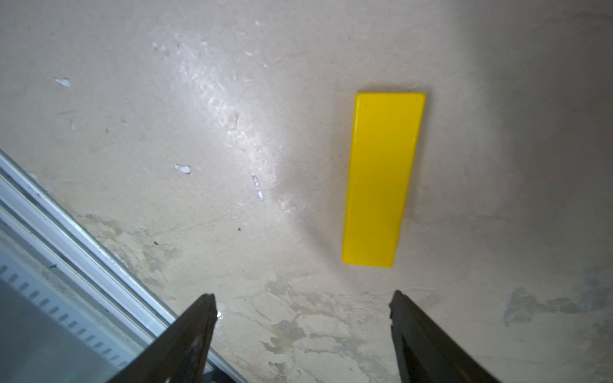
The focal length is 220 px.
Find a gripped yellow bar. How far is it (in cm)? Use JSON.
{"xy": [388, 113], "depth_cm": 9.6}
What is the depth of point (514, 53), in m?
0.094
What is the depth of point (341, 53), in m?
0.103
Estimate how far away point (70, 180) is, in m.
0.154
